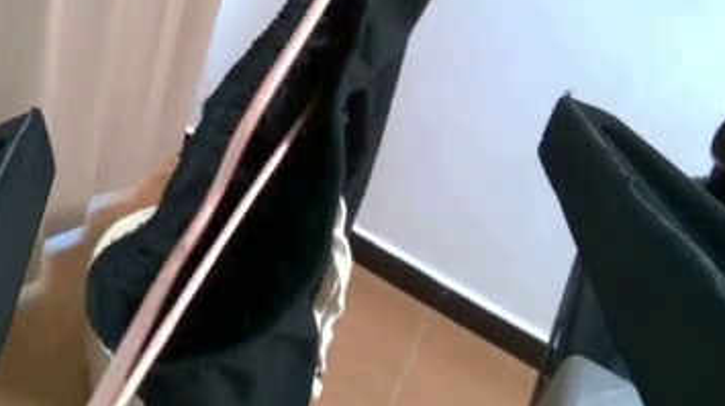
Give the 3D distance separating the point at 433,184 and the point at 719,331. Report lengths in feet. 4.7 ft
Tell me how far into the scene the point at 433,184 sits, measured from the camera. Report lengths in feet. 5.1 ft
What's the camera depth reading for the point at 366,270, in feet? 5.9 ft
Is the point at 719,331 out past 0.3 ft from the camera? Yep
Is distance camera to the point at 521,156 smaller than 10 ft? Yep
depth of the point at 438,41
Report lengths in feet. 4.5 ft
